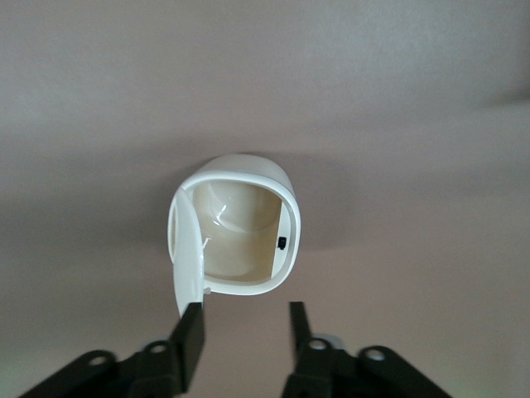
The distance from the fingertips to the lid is 0.173 m.
